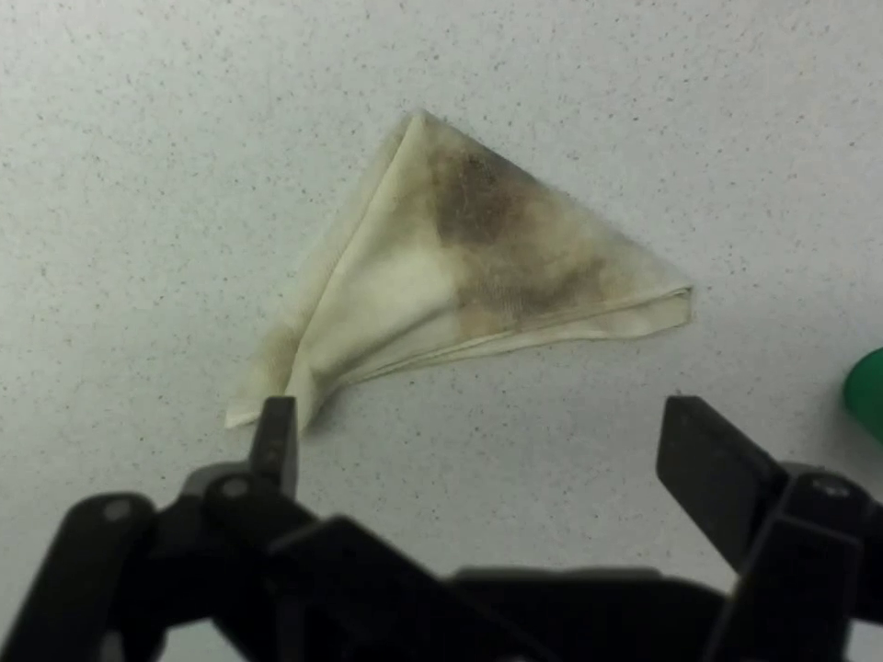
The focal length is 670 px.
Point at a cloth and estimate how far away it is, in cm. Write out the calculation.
Location: (466, 265)
Opposite edges: (396, 129), (458, 359)
Span in pixels = sqrt((458 - 396)**2 + (359 - 129)**2) = 238 px
Actual span ~ 13.5 cm
Distance = focal length * actual span / span in pixels = 670 * 13.5 / 238 = 38.0 cm
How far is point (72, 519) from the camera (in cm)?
10.7
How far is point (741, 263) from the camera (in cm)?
38.7
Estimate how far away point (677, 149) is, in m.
0.36
